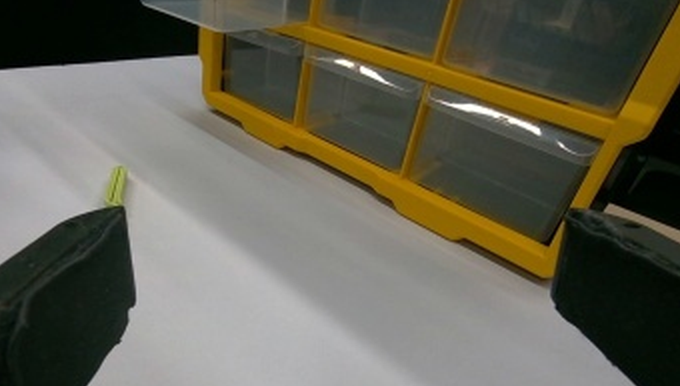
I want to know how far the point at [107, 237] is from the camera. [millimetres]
72 mm.

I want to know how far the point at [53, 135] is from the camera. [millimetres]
372 mm.

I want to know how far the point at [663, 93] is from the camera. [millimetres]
248 mm.

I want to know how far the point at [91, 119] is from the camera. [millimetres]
415 mm.

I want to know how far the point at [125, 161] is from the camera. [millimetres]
358 mm.

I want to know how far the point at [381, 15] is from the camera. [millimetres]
339 mm.

